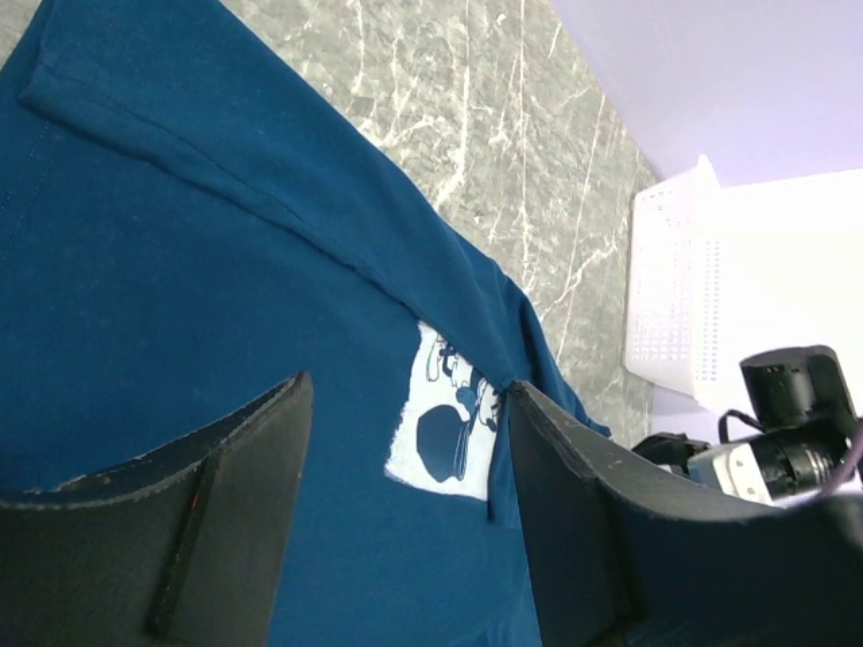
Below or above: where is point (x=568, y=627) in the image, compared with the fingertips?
below
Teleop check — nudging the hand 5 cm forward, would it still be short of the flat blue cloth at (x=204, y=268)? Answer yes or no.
yes
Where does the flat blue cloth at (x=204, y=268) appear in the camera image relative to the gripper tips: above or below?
above
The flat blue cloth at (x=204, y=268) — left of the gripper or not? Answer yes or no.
yes
